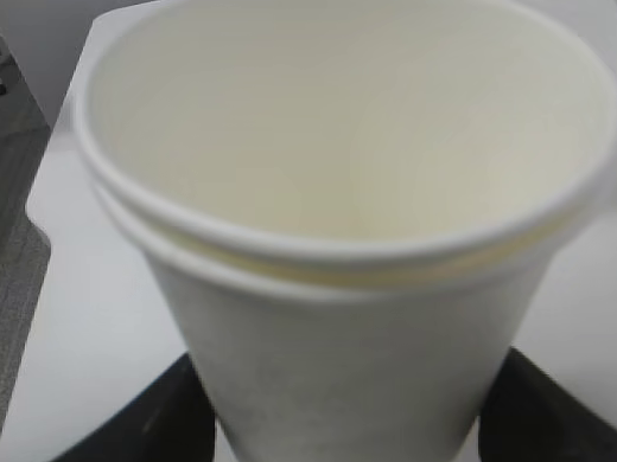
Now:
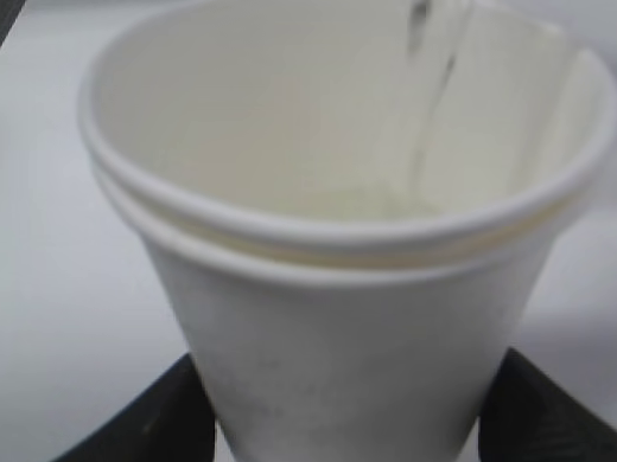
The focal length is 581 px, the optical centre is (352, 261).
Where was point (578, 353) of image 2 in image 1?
[610, 335]
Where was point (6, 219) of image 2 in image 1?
[75, 303]
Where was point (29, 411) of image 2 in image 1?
hidden
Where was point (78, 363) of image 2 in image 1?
hidden
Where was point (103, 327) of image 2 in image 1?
hidden
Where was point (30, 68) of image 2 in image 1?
[72, 180]
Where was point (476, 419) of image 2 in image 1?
on the gripper
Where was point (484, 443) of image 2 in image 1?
on the gripper
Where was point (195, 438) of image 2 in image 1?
on the gripper
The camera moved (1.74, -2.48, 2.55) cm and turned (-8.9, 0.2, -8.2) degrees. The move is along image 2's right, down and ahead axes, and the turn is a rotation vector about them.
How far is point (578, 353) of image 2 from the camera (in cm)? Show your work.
Match in image 1: (610, 335)
Lens distortion: small
Without the rotation = (610, 335) rotated by (8.9, -0.2, 8.2) degrees = (598, 280)
Disparity in y = 280 - 353 = -73 px
Pixels from centre = 280 - 261 = 19 px
Depth = (focal length * move down - pixels from centre * move ahead) / disparity = (581 * (-2.48) - 19 * 2.55) / (-73) = (-1440.88 - 48.45) / (-73) = -1489.33 / (-73) = 20.4 cm
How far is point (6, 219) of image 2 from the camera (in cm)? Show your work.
Match in image 1: (75, 303)
Lens distortion: small
Without the rotation = (75, 303) rotated by (8.9, -0.2, 8.2) degrees = (74, 172)
Disparity in x = 74 - 6 = 68 px
Pixels from centre = 74 - 352 = -278 px
Depth = (focal length * move right - pixels from centre * move ahead) / disparity = (581 * 1.74 - (-278) * 2.55) / 68 = (1010.94 - (-708.9)) / 68 = 1719.84 / 68 = 25.3 cm
